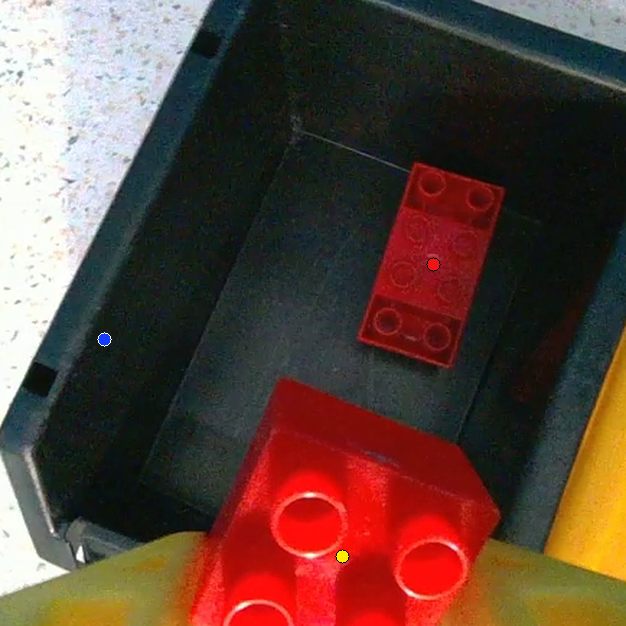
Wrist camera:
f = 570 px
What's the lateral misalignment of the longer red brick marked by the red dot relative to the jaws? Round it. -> 4 centimeters right
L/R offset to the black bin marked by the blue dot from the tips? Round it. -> 5 centimeters left
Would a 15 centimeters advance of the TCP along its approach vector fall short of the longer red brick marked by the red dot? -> No
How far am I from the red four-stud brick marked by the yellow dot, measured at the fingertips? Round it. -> About 2 centimeters
